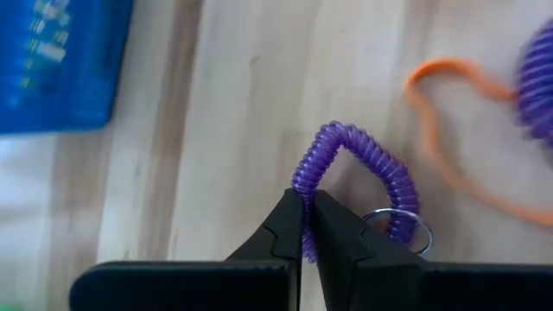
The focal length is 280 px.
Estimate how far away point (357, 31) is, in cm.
10.2
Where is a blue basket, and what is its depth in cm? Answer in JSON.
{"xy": [62, 34], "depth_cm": 10.9}
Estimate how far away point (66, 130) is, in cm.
12.1
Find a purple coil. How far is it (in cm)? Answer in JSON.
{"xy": [534, 90], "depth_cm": 7.8}
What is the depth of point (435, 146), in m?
0.092
